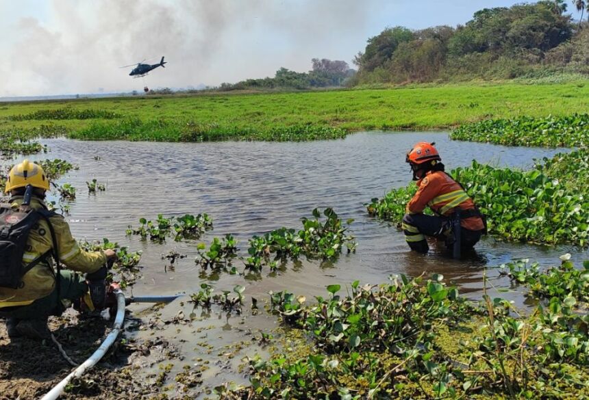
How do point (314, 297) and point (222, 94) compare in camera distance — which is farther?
point (222, 94)

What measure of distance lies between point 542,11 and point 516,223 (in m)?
73.9

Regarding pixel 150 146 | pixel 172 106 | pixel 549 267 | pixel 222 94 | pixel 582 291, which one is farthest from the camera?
pixel 222 94

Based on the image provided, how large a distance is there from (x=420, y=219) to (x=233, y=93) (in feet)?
225

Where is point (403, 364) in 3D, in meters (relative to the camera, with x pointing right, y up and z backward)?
(0.88, -1.33, -3.95)

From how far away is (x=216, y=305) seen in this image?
559 centimetres

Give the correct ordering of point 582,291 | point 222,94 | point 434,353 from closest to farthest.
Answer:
1. point 434,353
2. point 582,291
3. point 222,94

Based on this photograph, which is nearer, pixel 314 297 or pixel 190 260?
pixel 314 297

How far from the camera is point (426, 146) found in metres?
6.98

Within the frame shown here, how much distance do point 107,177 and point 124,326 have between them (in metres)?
10.3

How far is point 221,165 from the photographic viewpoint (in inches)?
626

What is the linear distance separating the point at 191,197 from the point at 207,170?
3.58 m

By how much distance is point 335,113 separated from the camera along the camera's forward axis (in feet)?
104

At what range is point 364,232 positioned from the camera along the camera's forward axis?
8445mm

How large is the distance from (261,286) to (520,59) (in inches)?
2639

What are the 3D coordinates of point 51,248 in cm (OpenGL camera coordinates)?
(-229, -46, -461)

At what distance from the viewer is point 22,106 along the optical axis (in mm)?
60062

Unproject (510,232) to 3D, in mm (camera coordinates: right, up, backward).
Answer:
(3398, -506, -7691)

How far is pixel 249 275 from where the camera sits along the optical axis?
21.7 ft

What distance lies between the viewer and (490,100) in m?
30.0

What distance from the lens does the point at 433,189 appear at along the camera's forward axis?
6855mm

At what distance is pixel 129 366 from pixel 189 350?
0.56 meters

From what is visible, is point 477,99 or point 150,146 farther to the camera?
point 477,99
